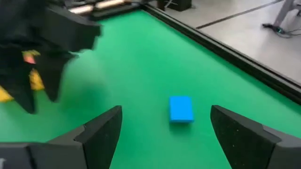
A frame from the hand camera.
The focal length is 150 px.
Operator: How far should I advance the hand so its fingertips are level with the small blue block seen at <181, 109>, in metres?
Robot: 0.082 metres more.
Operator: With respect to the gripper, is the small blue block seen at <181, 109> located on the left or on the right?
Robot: Right, I think.
